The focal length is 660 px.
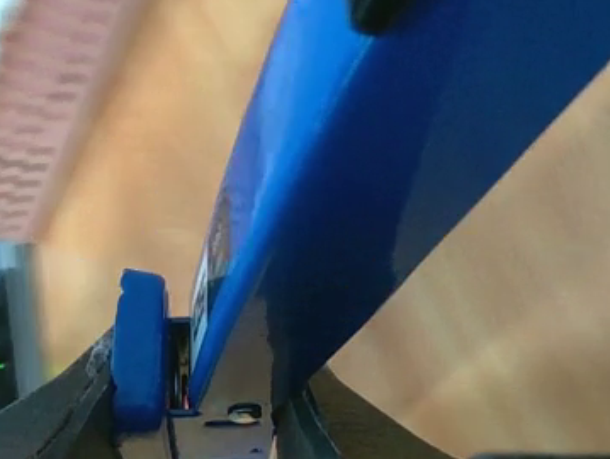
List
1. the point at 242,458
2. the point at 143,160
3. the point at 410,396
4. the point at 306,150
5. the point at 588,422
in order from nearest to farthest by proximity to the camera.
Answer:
the point at 306,150, the point at 242,458, the point at 588,422, the point at 410,396, the point at 143,160

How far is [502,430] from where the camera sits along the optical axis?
0.177 metres

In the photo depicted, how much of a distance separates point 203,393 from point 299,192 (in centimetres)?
5.2

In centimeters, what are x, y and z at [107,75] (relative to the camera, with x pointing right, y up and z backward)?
(-13.4, 10.5, -44.3)

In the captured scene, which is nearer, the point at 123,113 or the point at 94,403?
the point at 94,403

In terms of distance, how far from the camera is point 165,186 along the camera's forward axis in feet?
1.149

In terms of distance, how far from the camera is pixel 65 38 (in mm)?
409

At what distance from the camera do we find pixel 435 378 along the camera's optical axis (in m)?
0.196

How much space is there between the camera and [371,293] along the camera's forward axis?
0.268 feet

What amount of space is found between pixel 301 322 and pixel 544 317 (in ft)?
0.353

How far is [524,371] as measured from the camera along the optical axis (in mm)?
176

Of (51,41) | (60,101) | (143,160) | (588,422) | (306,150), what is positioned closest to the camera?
(306,150)

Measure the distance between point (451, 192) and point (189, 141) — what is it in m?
0.285

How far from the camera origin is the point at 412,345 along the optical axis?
0.672 feet

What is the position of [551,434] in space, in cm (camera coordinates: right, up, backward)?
(6.0, -5.0, -16.7)

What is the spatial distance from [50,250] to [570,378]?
0.406m

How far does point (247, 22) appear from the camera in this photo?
1.032 ft

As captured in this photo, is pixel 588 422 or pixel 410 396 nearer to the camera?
pixel 588 422

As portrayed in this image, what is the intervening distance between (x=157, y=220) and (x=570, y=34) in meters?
0.317

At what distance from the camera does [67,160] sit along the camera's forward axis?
18.50 inches

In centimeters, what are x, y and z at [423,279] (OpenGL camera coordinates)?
(3.6, -1.5, -20.7)
